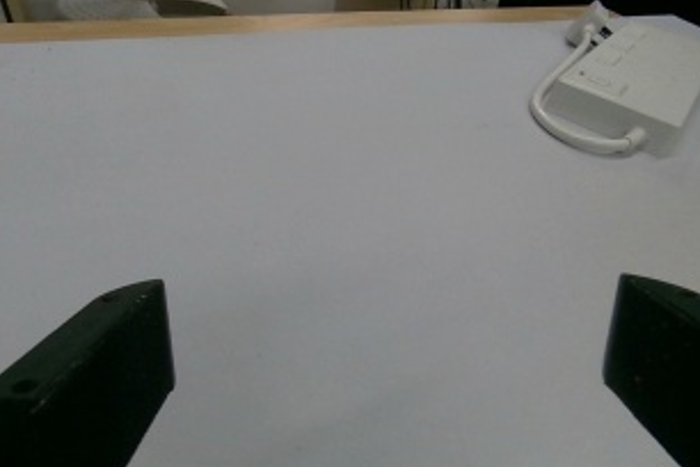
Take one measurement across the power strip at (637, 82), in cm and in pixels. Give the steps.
Real span ≈ 8.5 cm
Edge pixels: (581, 57), (692, 106)
Apparent span = √((692 - 581)² + (106 - 57)²) = 121 px
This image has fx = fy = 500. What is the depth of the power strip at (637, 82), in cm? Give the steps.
Depth = focal length × real span / apparent span = 500 × 8.5 / 121 = 35.1 cm
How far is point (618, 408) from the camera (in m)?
0.189
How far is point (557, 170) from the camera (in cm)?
30.8
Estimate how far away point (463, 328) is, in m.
0.208
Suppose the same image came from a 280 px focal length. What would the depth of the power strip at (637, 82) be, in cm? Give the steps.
Depth = focal length × real span / apparent span = 280 × 8.5 / 121 = 19.7 cm
